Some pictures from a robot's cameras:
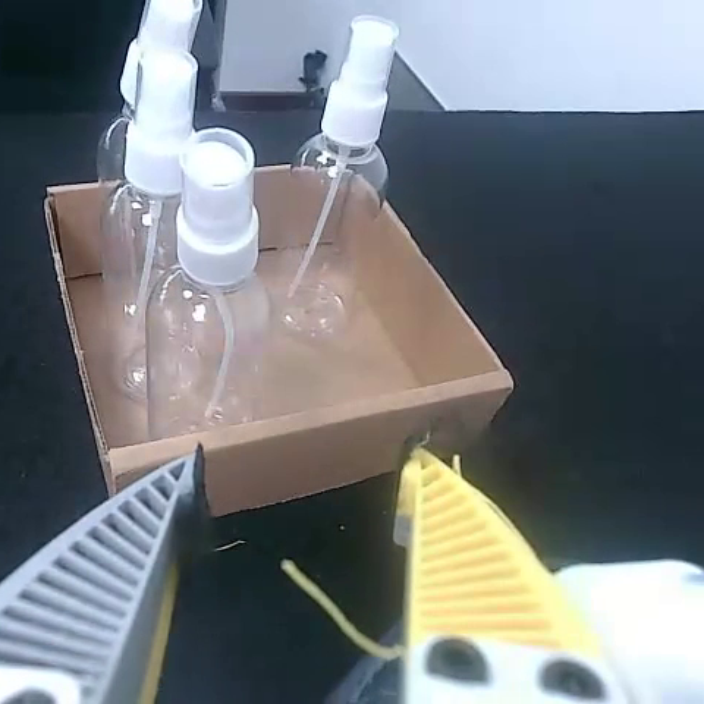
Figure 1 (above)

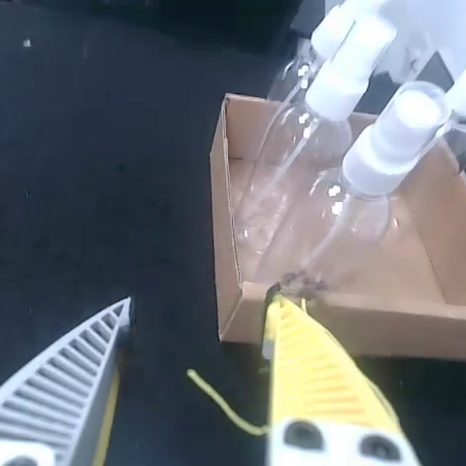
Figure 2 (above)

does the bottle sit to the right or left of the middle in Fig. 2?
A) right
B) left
A
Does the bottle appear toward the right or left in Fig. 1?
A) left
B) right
A
